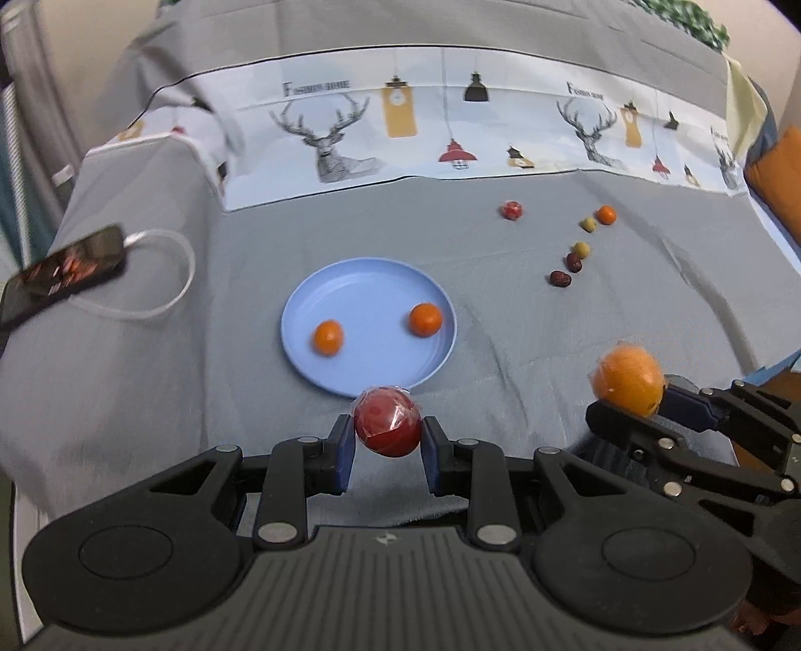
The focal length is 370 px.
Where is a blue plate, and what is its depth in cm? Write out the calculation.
Location: (301, 321)
Opposite edges: (281, 340), (454, 310)
Size in pixels = √((454 − 281)² + (340 − 310)²) = 176 px
Real size ≈ 19.9 cm
Depth = focal length × real size ÷ size in pixels = 370 × 19.9 ÷ 176 = 41.8 cm
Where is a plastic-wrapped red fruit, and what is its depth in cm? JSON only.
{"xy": [387, 419], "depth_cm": 14.2}
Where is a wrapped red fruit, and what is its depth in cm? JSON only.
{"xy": [512, 211], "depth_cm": 55.5}
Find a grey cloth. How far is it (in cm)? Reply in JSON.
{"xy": [501, 301], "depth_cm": 46.2}
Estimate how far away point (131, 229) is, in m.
0.313
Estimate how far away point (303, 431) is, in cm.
35.8
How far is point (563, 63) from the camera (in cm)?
59.2
